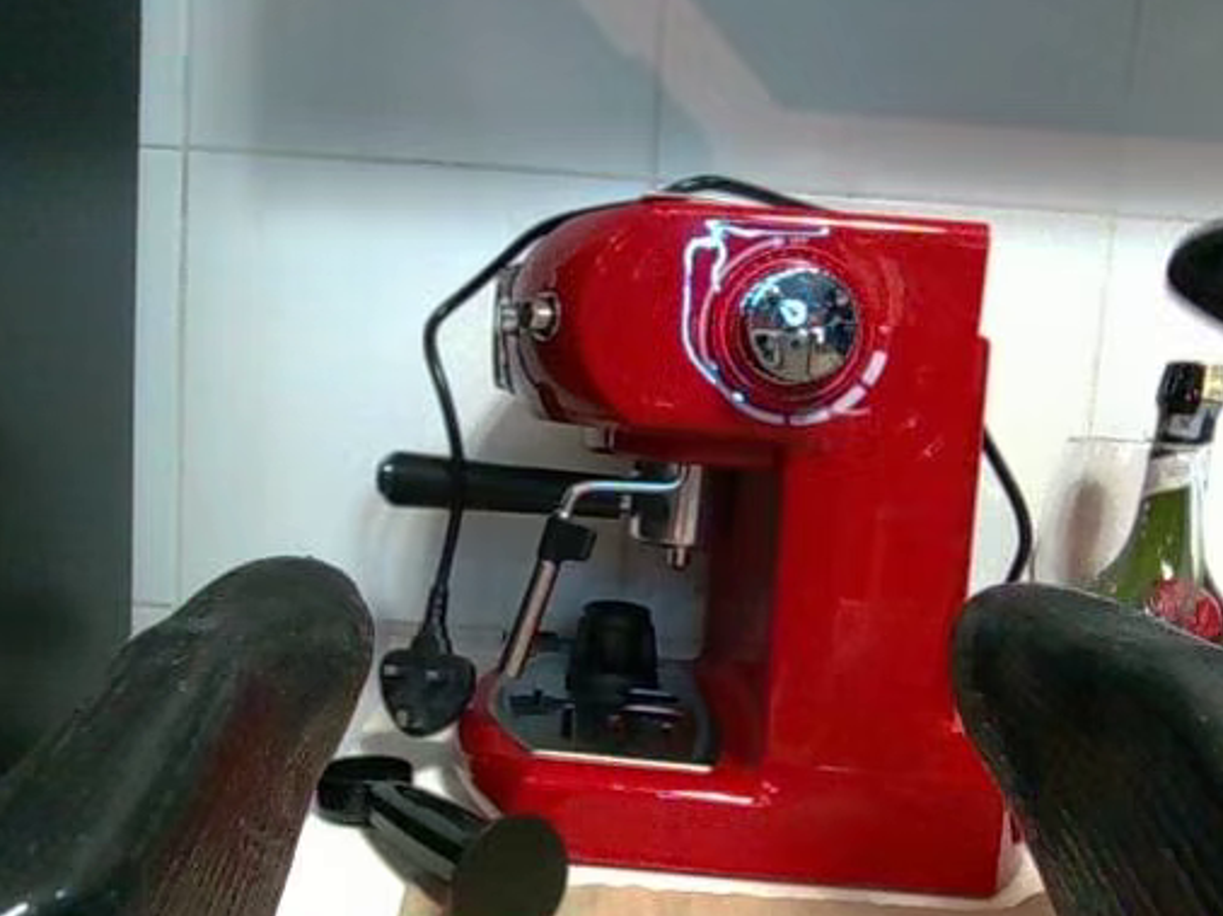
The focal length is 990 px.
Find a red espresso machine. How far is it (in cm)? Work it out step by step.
Location: (781, 361)
Edges: (731, 873), (787, 209)
Size in the image = sqrt((787 - 731)^2 + (873 - 209)^2) = 666 px
Physical size ≈ 27.3 cm
Distance = focal length * physical size / size in the image = 990 * 27.3 / 666 = 40.6 cm
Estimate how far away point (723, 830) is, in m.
0.408
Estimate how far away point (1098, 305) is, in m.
0.589
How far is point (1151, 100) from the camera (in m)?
0.580
